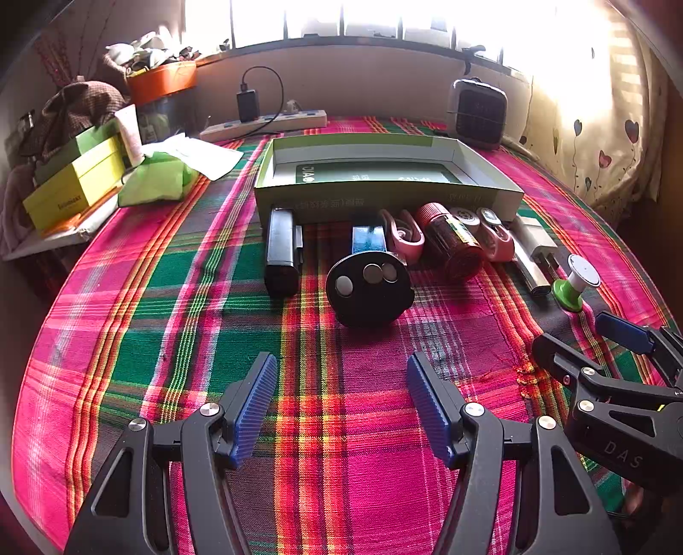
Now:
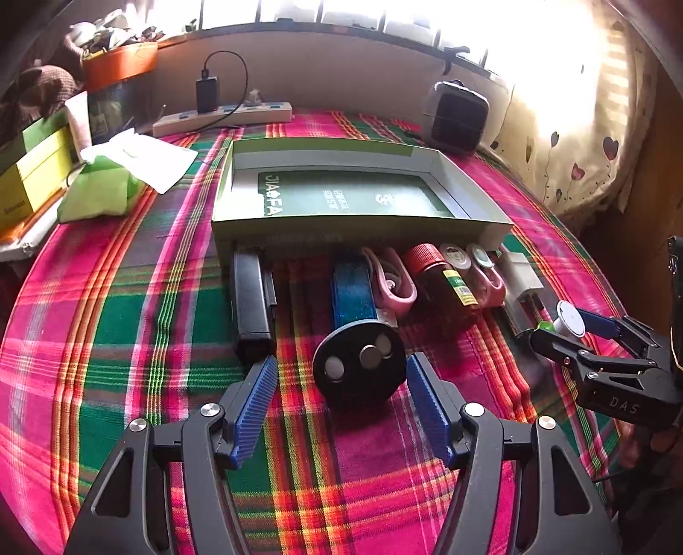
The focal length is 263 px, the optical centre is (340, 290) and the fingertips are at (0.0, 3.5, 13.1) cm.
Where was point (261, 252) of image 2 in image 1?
[294, 213]
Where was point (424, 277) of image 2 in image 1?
[431, 227]
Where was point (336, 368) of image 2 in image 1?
[346, 286]
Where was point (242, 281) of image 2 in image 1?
[274, 228]
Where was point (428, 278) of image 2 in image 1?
[434, 228]
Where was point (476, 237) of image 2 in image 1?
[488, 205]
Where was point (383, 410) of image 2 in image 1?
[390, 331]
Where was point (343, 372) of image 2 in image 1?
[352, 290]
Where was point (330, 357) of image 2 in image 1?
[341, 276]
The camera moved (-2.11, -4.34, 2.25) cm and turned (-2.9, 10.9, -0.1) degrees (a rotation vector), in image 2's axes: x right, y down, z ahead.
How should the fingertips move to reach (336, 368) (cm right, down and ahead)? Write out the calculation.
In image 1: (346, 286)
Lens distortion: small
Without the rotation = (346, 286) rotated by (2.9, -10.9, 0.1) degrees = (296, 272)
Parallax in y = 272 − 368 = -96 px
Pixels from centre = 272 − 290 = -18 px
Depth = (focal length × move down − pixels from centre × move ahead) / parallax = (263 × (-4.34) − (-18) × 2.25) / (-96) = (-1141.42 − (-40.5)) / (-96) = -1100.92 / (-96) = 11.5 cm
Right of the camera = (x − centre x) × depth / focal length = (336 − 340) × 11.5 / 263 = -0.2 cm
Down from the camera = (y − centre y) × depth / focal length = (368 − 290) × 11.5 / 263 = 3.4 cm
Offset = (right, down, depth) − fingertips = (-0.2, 3.4, 11.5) − (0.0, 3.5, 13.1) = (-0.2, -0.1, -1.6) cm
Between the fingers? yes
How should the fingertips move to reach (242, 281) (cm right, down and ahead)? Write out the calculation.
In image 1: (274, 228)
Lens distortion: small
Without the rotation = (274, 228) rotated by (2.9, -10.9, 0.1) degrees = (216, 209)
Parallax in y = 209 − 281 = -72 px
Pixels from centre = 209 − 290 = -81 px
Depth = (focal length × move down − pixels from centre × move ahead) / parallax = (263 × (-4.34) − (-81) × 2.25) / (-72) = (-1141.42 − (-182.25)) / (-72) = -959.17 / (-72) = 13.3 cm
Right of the camera ≈ -5.2 cm
Down from the camera ≈ -0.5 cm
Offset = (right, down, depth) − fingertips = (-5.2, -0.5, 13.3) − (0.0, 3.5, 13.1) = (-5.2, -4.0, 0.2) cm
Between the fingers? no
